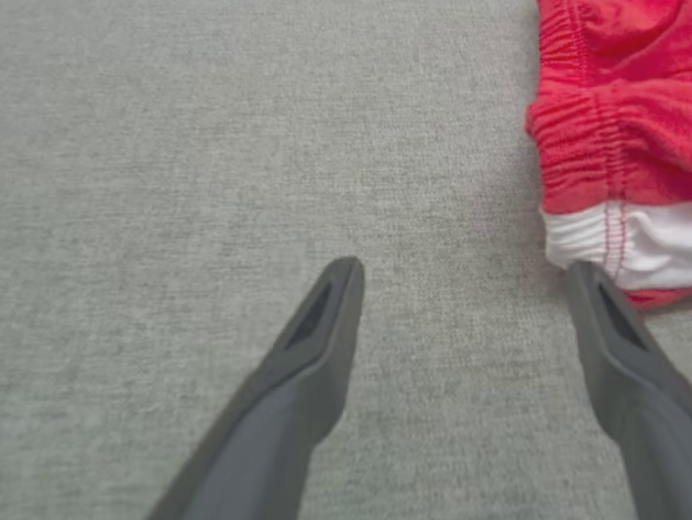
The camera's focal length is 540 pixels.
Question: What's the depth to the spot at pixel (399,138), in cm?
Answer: About 18.0 centimeters

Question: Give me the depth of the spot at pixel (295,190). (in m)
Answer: About 0.170 meters

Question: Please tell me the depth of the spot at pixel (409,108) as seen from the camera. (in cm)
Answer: About 19.0 centimeters

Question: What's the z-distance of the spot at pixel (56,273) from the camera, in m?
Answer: About 0.160 meters

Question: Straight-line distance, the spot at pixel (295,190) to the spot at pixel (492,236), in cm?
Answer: About 6.1 centimeters

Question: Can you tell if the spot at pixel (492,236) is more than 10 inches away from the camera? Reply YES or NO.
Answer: NO

